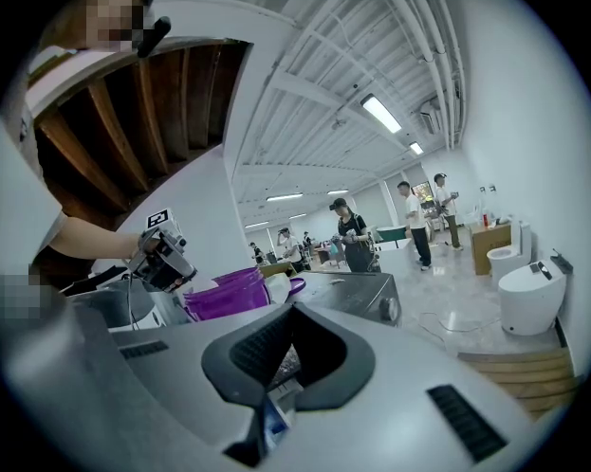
Operator: How far is the surface at (291, 290) located from the surface at (389, 160)? Answer in m.
Robot: Close to 5.02 metres.
Operator: How far is the surface at (328, 118) located from the surface at (306, 225)? Answer in m.
Robot: Close to 3.36 metres.
Operator: How far is the surface at (235, 245) located from the surface at (352, 148)? Answer in m.
Robot: Close to 3.16 metres.
Operator: How far does the surface at (389, 160) lie from the point of view of this shot? Answer in m.
Robot: It's 3.69 metres away.
Operator: Give me the depth of the surface at (352, 148). Answer in m.
Robot: Maybe 2.83 metres.
Operator: Depth of the surface at (281, 150) minus depth of the surface at (235, 245)? Answer in m.
Robot: The gap is 0.73 metres.
